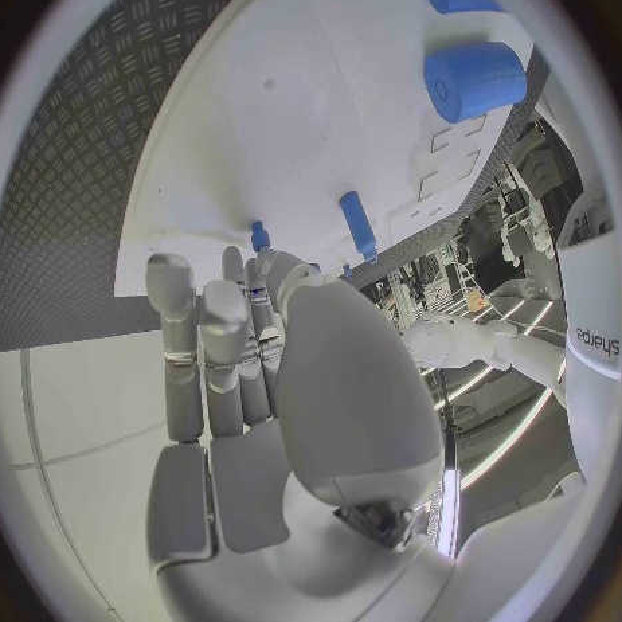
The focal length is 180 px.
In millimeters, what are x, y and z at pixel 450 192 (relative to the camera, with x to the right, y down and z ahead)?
(194, -129, 188)

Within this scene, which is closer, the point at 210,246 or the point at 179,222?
the point at 179,222

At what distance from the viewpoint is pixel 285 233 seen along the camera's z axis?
0.15 meters

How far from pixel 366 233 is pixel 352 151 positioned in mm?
46

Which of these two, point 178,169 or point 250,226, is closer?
point 178,169

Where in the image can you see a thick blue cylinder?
(473, 78)

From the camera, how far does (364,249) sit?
0.409ft

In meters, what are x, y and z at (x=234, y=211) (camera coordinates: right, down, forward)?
(-0.049, -0.051, 0.104)

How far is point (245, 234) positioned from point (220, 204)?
0.121ft

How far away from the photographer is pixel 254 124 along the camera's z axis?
2.35 inches

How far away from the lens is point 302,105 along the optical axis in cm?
5.9

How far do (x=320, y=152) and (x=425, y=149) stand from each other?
0.312 ft

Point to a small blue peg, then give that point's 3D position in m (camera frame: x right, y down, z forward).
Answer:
(261, 234), at (-0.033, -0.041, 0.115)

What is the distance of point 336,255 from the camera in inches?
10.27

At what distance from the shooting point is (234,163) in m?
0.07

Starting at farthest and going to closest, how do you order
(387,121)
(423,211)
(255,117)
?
(423,211)
(387,121)
(255,117)

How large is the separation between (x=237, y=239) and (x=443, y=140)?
18.1 cm

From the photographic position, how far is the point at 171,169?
0.06 metres

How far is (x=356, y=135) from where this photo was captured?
0.08 metres
